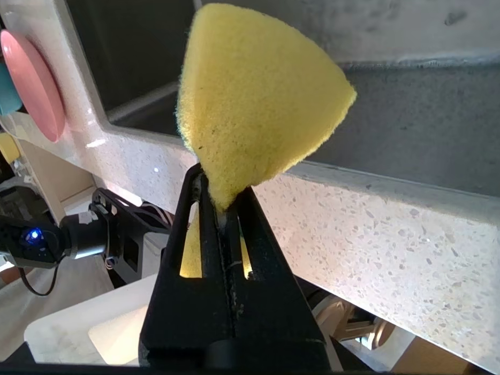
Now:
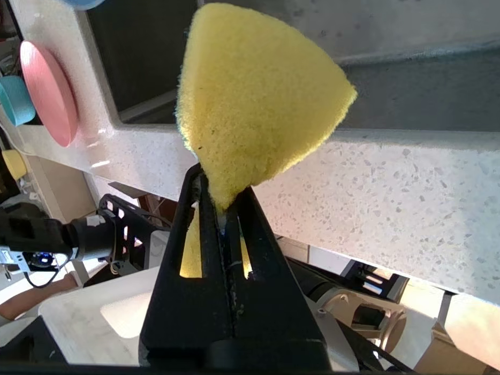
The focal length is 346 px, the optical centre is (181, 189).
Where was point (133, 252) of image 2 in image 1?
[127, 249]
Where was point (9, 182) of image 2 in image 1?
[3, 164]
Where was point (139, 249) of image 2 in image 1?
[133, 247]
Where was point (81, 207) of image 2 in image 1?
[77, 184]
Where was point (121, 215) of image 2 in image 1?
[114, 211]
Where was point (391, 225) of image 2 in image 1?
[392, 279]
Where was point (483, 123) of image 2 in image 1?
out of view
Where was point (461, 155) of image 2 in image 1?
[477, 227]
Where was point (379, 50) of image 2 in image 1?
[388, 54]
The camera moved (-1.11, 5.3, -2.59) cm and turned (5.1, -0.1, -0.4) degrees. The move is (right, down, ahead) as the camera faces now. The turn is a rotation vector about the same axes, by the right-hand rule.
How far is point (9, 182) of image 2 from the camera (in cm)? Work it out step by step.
Same point in image 1: (3, 164)
Lens distortion: small
With the camera's turn undone = (3, 164) rotated by (-5.1, 0.1, 0.4) degrees = (4, 194)
Disparity in y = 194 - 182 = 12 px
Pixels from centre = 194 - 189 = 5 px
Depth = (focal length * move down - pixels from centre * move ahead) / disparity = (346 * 5.3 - 5 * (-2.59)) / 12 = (1833.8 - (-12.95)) / 12 = 1846.75 / 12 = 153.9 cm
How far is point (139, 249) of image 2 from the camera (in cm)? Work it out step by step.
Same point in image 1: (133, 247)
Lens distortion: small
With the camera's turn undone = (133, 247) rotated by (-5.1, 0.1, 0.4) degrees = (132, 279)
Disparity in y = 279 - 249 = 30 px
Pixels from centre = 279 - 189 = 90 px
Depth = (focal length * move down - pixels from centre * move ahead) / disparity = (346 * 5.3 - 90 * (-2.59)) / 30 = (1833.8 - (-233.1)) / 30 = 2066.9 / 30 = 68.9 cm
